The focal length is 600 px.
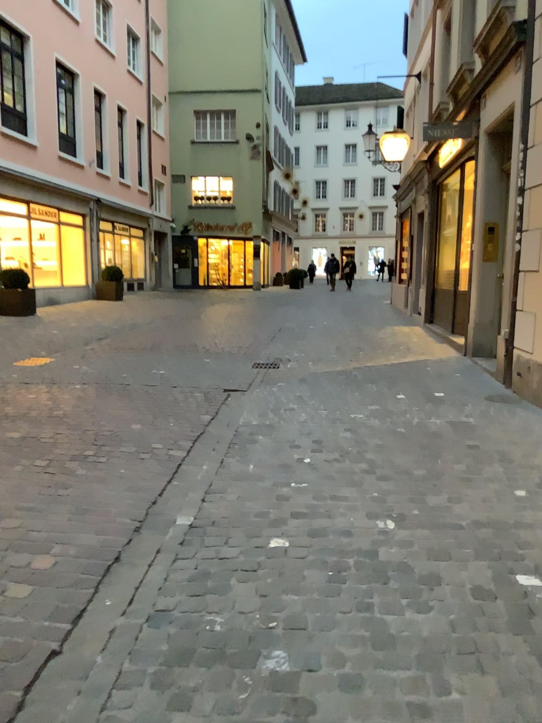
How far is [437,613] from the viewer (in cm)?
214

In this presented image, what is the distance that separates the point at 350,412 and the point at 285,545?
90.0 inches

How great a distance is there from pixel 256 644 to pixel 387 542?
0.91 meters

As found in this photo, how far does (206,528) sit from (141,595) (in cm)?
61

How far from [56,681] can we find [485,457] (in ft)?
9.21

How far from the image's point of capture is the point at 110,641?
201 cm

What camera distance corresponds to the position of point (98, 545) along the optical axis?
8.65ft

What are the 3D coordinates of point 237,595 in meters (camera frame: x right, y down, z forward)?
(-0.12, 0.92, 2.26)

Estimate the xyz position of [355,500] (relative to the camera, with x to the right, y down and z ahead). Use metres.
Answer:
(0.45, 0.77, 3.15)

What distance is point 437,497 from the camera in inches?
124

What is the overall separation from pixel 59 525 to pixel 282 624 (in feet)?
4.15

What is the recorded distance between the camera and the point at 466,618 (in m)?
2.10

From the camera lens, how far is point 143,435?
420cm

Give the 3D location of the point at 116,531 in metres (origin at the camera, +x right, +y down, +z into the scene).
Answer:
(-0.72, 0.83, 2.78)

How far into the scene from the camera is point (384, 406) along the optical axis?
197 inches

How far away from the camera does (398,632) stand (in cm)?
203

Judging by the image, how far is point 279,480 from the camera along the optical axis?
3.45 meters
